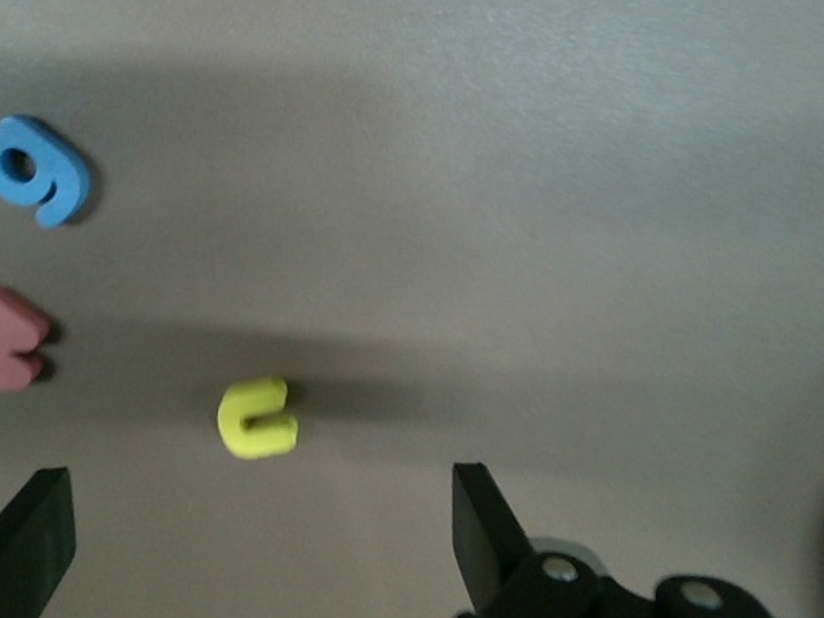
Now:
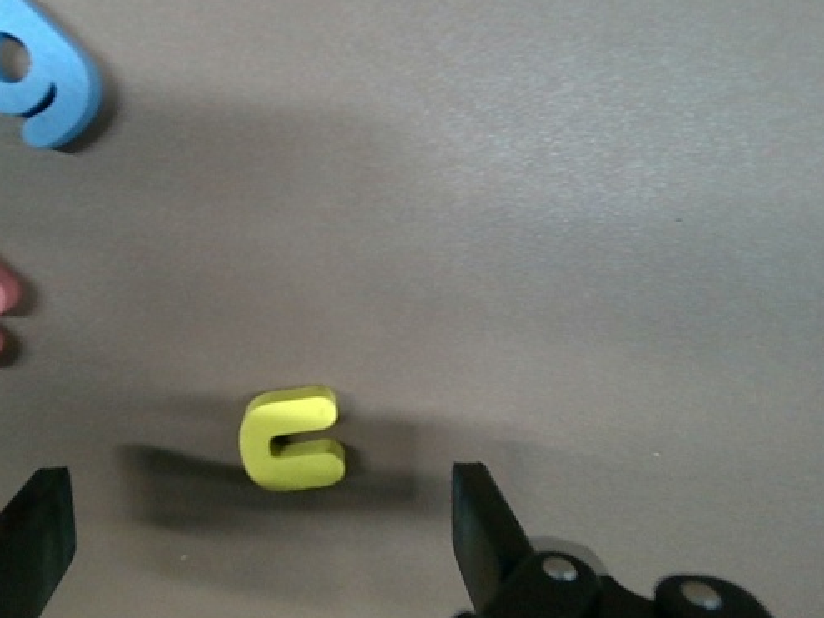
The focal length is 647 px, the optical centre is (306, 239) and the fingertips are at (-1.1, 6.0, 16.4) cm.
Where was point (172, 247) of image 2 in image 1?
[161, 278]
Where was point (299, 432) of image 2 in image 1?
[260, 415]
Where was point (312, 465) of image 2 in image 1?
[273, 438]
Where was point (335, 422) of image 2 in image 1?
[285, 405]
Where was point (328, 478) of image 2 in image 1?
[285, 448]
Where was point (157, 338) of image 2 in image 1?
[152, 351]
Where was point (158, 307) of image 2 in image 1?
[151, 327]
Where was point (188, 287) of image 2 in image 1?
[178, 302]
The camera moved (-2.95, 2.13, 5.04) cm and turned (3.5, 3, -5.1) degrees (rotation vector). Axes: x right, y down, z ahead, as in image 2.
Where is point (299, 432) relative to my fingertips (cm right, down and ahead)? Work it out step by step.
In image 1: (260, 415)
Lens distortion: small
With the camera's turn undone = (260, 415) rotated by (-3.5, -3, 5.1) degrees = (207, 453)
Parallax in x = 207 - 299 = -92 px
Pixels from centre = 207 - 306 = -99 px
Depth = (focal length × move right - pixels from centre × move ahead) / parallax = (647 × (-2.95) - (-99) × 5.04) / (-92) = (-1908.65 - (-498.96)) / (-92) = -1409.69 / (-92) = 15.3 cm
Right of the camera = (x - centre x) × depth / focal length = (299 - 306) × 15.3 / 647 = -0.2 cm
Down from the camera = (y - centre y) × depth / focal length = (432 - 239) × 15.3 / 647 = 4.6 cm
Offset = (right, down, depth) - fingertips = (-0.2, 4.6, 15.3) - (-1.1, 6.0, 16.4) = (0.9, -1.4, -1.1) cm
Would the fingertips close on that exact spot? maybe
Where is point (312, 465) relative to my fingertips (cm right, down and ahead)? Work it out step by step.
In image 1: (273, 438)
Lens distortion: small
With the camera's turn undone = (273, 438) rotated by (-3.5, -3, 5.1) degrees = (218, 478)
Parallax in x = 218 - 312 = -94 px
Pixels from centre = 218 - 306 = -88 px
Depth = (focal length × move right - pixels from centre × move ahead) / parallax = (647 × (-2.95) - (-88) × 5.04) / (-94) = (-1908.65 - (-443.52)) / (-94) = -1465.13 / (-94) = 15.6 cm
Right of the camera = (x - centre x) × depth / focal length = (312 - 306) × 15.6 / 647 = 0.1 cm
Down from the camera = (y - centre y) × depth / focal length = (465 - 239) × 15.6 / 647 = 5.4 cm
Offset = (right, down, depth) - fingertips = (0.1, 5.4, 15.6) - (-1.1, 6.0, 16.4) = (1.2, -0.6, -0.8) cm
Would the fingertips close on that exact spot? yes
